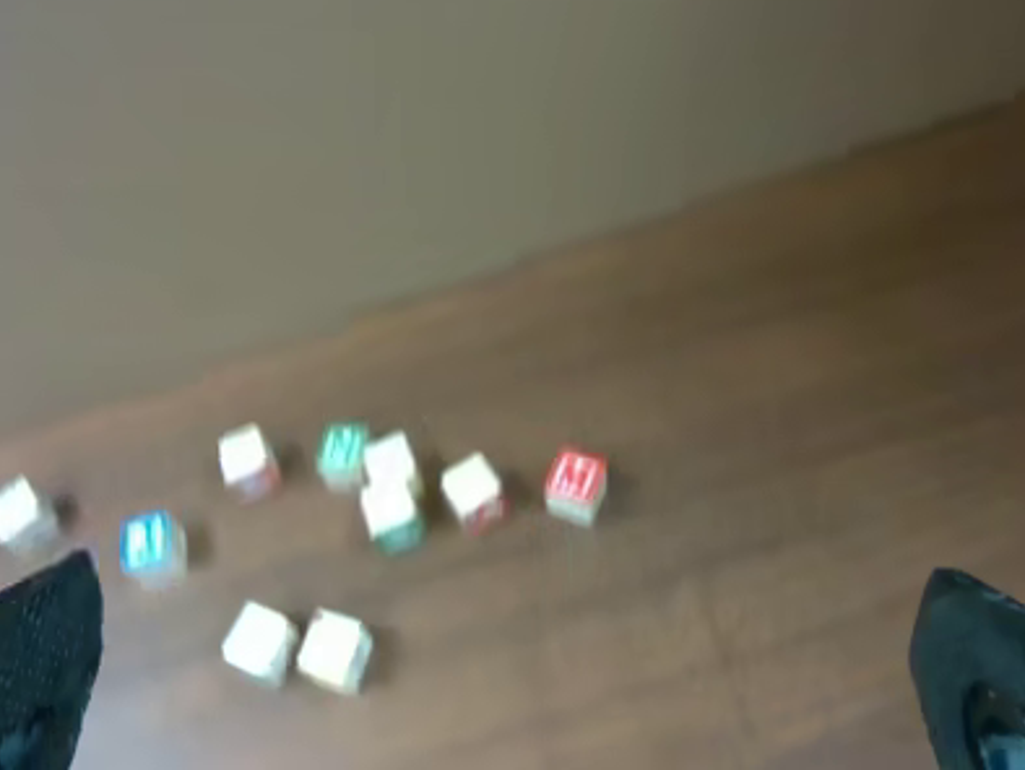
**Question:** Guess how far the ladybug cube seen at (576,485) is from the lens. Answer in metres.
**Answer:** Looks like 0.519 m.

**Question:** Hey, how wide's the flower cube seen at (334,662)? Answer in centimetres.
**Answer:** Roughly 3.9 cm.

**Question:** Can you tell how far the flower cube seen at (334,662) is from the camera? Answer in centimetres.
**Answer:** Depth: 47.5 cm.

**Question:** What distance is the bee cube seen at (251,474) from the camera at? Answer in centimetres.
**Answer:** About 57.0 cm.

